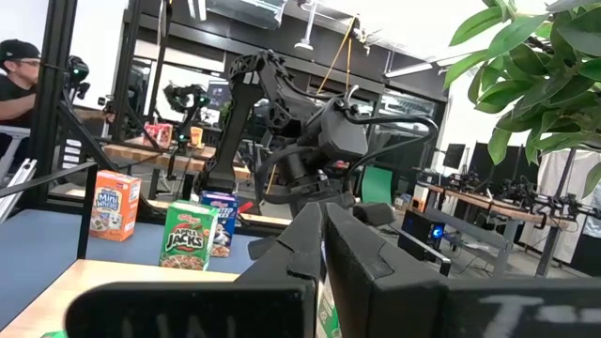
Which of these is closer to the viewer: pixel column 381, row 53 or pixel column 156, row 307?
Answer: pixel column 156, row 307
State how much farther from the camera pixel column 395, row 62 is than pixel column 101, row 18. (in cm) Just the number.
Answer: 155
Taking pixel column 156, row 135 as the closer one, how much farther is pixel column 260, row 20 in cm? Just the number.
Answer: 238
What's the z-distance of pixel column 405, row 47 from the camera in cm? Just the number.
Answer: 487
